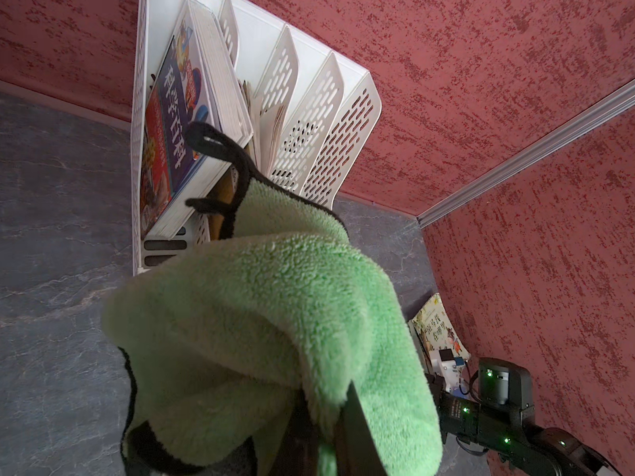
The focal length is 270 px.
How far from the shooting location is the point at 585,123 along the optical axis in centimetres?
59.6

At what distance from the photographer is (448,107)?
0.540 m

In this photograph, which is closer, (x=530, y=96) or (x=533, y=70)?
(x=533, y=70)

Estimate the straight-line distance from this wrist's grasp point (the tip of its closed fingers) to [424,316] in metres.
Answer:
0.654

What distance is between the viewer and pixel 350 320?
0.268ft

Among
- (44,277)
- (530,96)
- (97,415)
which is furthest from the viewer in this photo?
(530,96)

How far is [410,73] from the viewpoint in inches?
18.37

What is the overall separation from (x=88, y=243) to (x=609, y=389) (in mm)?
969

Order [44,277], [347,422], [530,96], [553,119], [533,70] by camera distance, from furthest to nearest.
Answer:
[553,119]
[530,96]
[533,70]
[44,277]
[347,422]

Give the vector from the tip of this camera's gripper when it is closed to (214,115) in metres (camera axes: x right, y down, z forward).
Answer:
(-0.106, -0.163, 0.172)

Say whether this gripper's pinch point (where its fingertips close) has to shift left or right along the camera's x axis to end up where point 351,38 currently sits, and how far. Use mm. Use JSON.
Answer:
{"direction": "right", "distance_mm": 49}

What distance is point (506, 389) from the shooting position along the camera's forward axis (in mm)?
398

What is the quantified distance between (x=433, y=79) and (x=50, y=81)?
63.2cm

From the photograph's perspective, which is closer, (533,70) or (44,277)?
(44,277)

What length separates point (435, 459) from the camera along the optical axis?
0.300 feet

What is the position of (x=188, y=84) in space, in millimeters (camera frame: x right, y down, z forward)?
(-141, -158, 298)

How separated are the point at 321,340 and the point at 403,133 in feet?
1.967

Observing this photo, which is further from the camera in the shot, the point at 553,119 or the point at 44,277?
the point at 553,119

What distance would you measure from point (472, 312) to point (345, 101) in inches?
26.12

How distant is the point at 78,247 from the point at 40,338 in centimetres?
10.9

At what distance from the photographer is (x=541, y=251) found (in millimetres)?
649

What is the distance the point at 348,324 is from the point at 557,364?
0.793 metres

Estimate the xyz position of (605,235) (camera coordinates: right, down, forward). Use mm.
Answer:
(631, -6, 559)

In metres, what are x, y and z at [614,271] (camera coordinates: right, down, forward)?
(0.630, 0.067, 0.539)

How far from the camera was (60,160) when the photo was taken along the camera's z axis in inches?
15.81

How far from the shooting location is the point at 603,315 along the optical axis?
546mm

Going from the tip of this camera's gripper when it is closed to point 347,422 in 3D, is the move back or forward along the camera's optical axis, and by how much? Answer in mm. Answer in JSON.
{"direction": "back", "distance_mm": 26}
